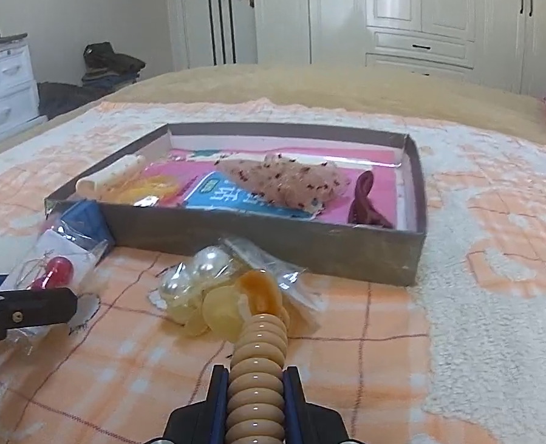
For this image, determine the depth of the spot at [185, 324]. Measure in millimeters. Maybe 192mm.
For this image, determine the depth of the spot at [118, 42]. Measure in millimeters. Maybe 2493mm.
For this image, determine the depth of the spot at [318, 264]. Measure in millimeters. Maybe 235mm.
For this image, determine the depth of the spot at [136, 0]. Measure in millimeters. Maybe 2589mm.
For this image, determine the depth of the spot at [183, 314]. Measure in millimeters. Maybe 189mm.
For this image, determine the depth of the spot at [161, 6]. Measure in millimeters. Maybe 2958mm.
